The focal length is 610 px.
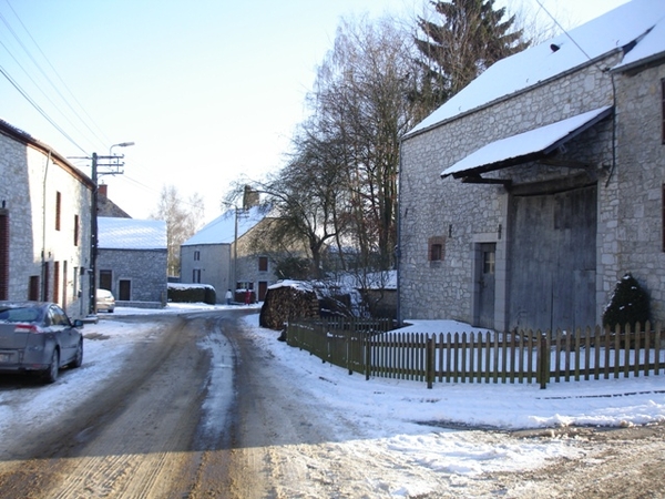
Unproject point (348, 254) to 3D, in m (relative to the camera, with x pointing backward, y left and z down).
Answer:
(-27.84, -0.73, 0.23)

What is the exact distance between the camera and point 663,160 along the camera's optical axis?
10727 mm

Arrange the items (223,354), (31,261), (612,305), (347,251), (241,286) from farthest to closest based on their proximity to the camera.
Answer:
(241,286), (347,251), (31,261), (223,354), (612,305)

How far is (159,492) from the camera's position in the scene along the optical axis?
17.4ft

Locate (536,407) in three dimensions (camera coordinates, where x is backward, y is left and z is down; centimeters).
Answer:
(-843, -283, 219)

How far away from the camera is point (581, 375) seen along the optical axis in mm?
9711

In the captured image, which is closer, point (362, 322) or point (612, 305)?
point (612, 305)

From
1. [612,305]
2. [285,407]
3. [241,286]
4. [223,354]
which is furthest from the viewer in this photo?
[241,286]

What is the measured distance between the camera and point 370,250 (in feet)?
94.2

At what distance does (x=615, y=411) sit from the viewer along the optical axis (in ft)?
25.8

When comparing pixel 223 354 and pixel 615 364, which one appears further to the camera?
pixel 223 354

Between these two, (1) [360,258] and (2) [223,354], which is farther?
(1) [360,258]

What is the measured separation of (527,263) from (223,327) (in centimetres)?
1492

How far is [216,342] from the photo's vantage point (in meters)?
19.7

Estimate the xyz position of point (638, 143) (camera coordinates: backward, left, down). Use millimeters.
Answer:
(-11203, -5639, -1947)

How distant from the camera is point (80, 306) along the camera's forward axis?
2811 cm

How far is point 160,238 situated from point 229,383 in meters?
37.2

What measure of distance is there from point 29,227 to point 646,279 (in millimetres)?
17320

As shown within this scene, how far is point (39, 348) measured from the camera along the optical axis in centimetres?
1047

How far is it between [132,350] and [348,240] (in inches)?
729

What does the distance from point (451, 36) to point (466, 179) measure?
19920mm

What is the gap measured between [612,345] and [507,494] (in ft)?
20.2

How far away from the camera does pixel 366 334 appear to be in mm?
11750
